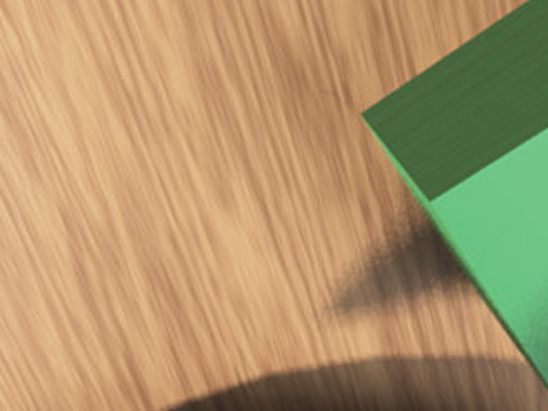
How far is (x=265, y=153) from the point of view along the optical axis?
149 mm

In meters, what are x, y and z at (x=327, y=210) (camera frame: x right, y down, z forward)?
(0.011, 0.001, 0.154)

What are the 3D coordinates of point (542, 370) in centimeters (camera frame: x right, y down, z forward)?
(3.9, 2.4, 11.0)

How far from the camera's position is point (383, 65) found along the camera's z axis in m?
0.144

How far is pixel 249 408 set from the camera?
17.0cm

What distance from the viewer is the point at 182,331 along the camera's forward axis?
0.530 feet

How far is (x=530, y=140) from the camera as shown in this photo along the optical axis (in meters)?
0.097

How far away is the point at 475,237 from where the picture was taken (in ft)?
0.333

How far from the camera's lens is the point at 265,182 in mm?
151

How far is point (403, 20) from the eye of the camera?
0.465 ft

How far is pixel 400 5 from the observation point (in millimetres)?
141
